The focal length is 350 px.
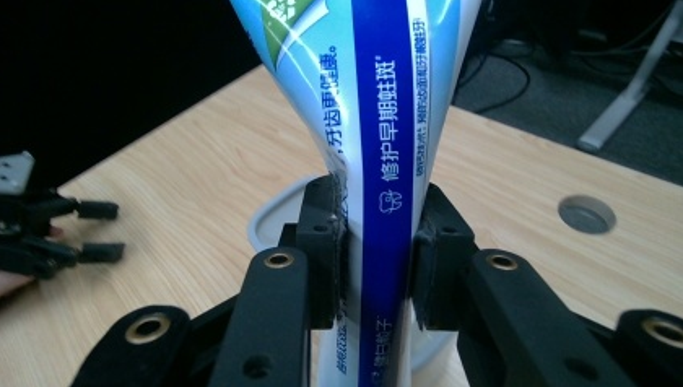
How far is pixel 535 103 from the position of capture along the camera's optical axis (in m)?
1.469

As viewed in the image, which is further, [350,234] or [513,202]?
[513,202]

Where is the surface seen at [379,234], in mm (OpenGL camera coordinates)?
(9, -10, -82)

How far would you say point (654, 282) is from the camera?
0.292m

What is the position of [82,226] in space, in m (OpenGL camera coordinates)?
(-0.321, -0.041, -0.433)

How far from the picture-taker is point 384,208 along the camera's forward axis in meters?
0.080

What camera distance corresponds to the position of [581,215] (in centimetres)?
34.9

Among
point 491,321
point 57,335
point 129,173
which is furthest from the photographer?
point 129,173

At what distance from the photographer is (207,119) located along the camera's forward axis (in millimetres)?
548

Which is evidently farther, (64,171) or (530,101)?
(530,101)

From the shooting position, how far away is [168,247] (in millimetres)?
393

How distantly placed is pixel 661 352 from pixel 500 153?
0.391 metres

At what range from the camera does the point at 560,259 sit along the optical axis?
317 mm

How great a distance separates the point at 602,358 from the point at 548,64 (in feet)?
6.365

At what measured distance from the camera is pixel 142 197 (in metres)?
0.453

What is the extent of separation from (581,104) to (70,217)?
1686mm

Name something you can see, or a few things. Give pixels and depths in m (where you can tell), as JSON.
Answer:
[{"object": "toothpaste tube", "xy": [379, 161], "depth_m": 0.076}, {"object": "grey bin", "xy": [277, 217]}]

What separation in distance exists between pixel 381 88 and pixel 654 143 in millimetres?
1608
